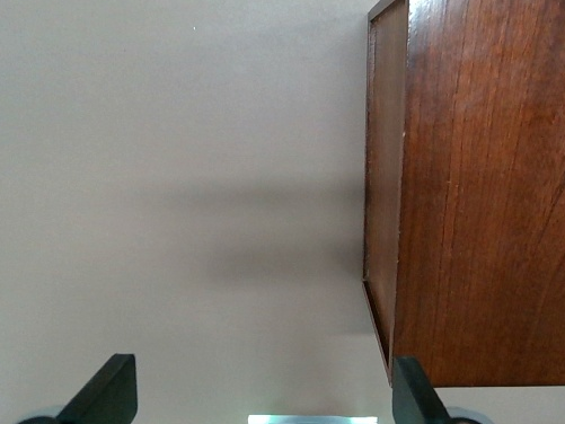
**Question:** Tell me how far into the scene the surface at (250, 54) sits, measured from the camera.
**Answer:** 51.6 cm

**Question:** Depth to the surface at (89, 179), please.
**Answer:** 57.0 cm

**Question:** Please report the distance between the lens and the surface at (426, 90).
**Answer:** 31.9 cm

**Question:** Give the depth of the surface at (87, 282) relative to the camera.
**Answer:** 61.4 cm

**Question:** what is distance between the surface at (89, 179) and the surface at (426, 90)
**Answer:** 43.9 cm

